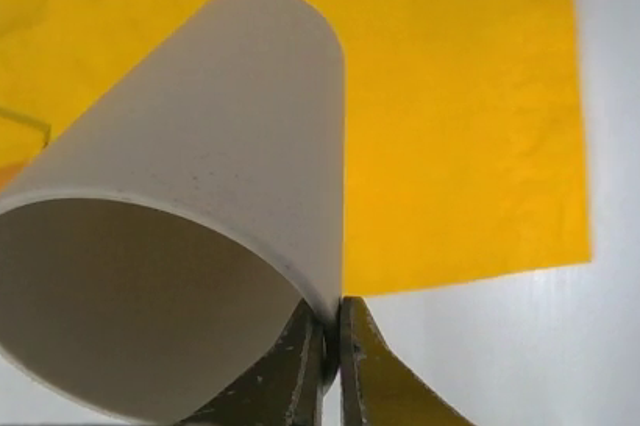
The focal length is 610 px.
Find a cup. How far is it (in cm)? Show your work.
Pixel: (149, 256)
Opposite edges: (35, 377), (343, 94)
Size in pixels = √((343 - 35)² + (377 - 94)²) = 418 px
Actual size ≈ 12.4 cm
Depth = focal length · actual size / size in pixels = 610 · 12.4 / 418 = 18.1 cm
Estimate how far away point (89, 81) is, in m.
0.377
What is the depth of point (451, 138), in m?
0.369
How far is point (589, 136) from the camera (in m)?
0.362
